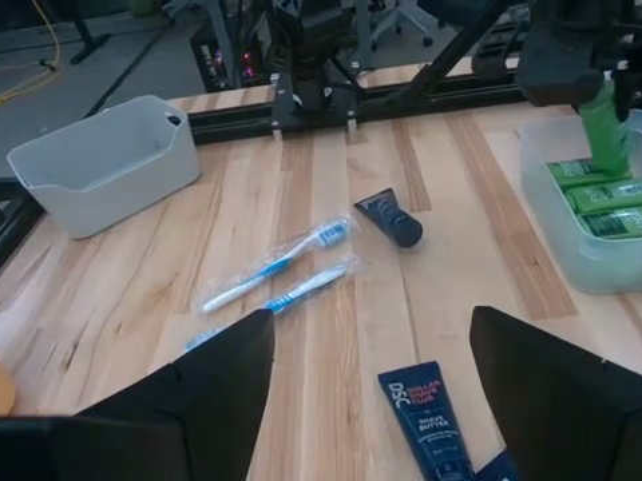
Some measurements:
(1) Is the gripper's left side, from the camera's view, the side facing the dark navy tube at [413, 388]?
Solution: no
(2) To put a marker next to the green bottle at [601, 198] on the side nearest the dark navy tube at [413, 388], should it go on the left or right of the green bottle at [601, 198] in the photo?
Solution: left
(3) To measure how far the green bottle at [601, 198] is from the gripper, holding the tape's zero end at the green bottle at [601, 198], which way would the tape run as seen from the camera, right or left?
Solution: left
